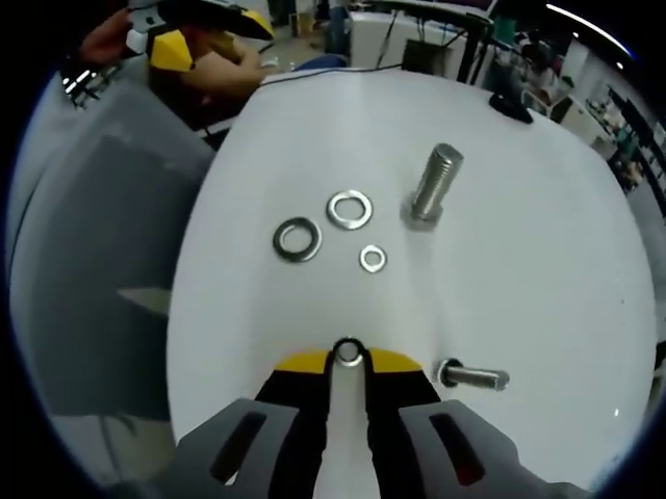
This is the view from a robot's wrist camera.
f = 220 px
Operator: If the image were wrongly displayed as its mirror image, which way would one look from the small washer located at 348,352 to find the small bolt located at 472,377, left or right?
Robot: left
Operator: Suppose I mirror this picture across its vertical axis. Would the large bolt located at 433,185 then appear on the left or right?
Robot: left
Operator: Sorting by position in the frame with the lowest in the image listed first, which of the small washer located at 348,352 or the large bolt located at 433,185 comes first?
Robot: the small washer
Operator: Which direction, right or left, would the small bolt located at 472,377 need to go to end up on the other side of the small washer located at 348,352 as seen by the camera?
Robot: left
